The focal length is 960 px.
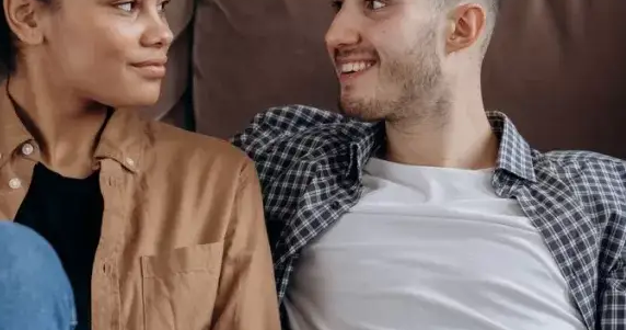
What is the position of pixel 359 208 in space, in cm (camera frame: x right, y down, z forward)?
(6, 5, 116)

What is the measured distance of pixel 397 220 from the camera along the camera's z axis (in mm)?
1147

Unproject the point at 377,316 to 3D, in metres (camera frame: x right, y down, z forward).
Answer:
(0.07, 0.17, 1.09)

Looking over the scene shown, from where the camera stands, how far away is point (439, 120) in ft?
3.99

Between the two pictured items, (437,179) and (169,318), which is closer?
(169,318)

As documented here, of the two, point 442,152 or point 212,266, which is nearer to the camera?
point 212,266

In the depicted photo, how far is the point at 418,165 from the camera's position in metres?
1.23

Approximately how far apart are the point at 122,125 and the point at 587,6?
0.86 m

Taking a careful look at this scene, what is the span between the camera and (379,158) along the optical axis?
1.26 m

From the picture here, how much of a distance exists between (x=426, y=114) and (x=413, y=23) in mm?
113

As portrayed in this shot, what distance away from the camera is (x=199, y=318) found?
1.02 m

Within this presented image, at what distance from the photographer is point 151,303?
1.00m

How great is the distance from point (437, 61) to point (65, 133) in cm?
46

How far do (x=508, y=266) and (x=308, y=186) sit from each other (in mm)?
253

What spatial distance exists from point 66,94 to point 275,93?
51cm

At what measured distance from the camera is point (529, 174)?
119 cm

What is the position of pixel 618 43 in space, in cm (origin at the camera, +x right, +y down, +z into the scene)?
(49, -19, 159)

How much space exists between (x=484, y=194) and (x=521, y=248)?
88 millimetres

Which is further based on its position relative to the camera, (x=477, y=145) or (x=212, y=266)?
(x=477, y=145)

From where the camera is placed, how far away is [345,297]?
1.10 m

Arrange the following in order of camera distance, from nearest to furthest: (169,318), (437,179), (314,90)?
(169,318)
(437,179)
(314,90)

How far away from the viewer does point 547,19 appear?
1.59 metres

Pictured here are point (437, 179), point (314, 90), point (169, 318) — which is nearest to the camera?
point (169, 318)
